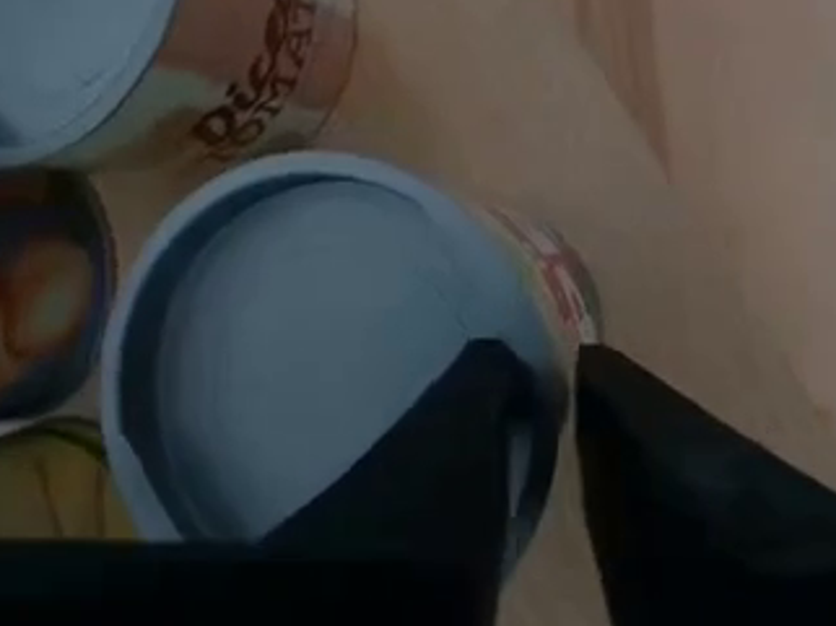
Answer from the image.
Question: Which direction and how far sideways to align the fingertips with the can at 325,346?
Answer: Something like 1.2 in left.

